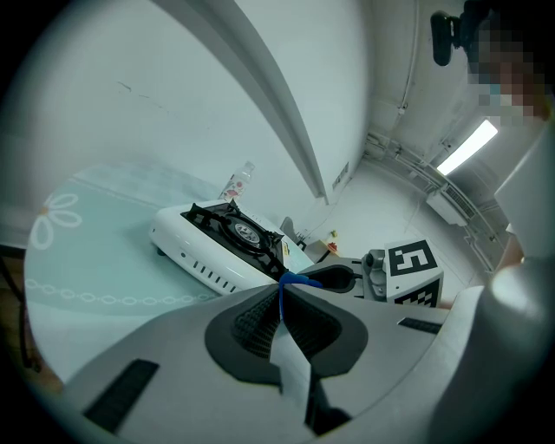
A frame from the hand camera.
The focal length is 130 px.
Operator: Tell me how far into the scene point (267, 278) sits, measured from the camera. I need it in cm. Roughly is fine. Digits only.
Robot: 20
Operator: Which lies at the greater depth: point (381, 186) or point (297, 163)?
Robot: point (381, 186)
Operator: What's the depth of point (319, 194) in this frame? I need it in cm. Roughly is fine. Digits only.
Robot: 240
Operator: What is the depth value of point (372, 208)? I need it in cm. Roughly is fine. Digits only.
Robot: 255
Operator: What is the depth value of point (173, 296)? I need it in cm. Roughly is fine. Digits only.
Robot: 15
Operator: I'd like the distance from the camera to point (179, 184). I need it in cm. Roughly is fine. Digits only.
Robot: 46
Operator: how far is it point (173, 296) to point (319, 194)
I need it in cm. Roughly is fine. Digits only.
Robot: 253
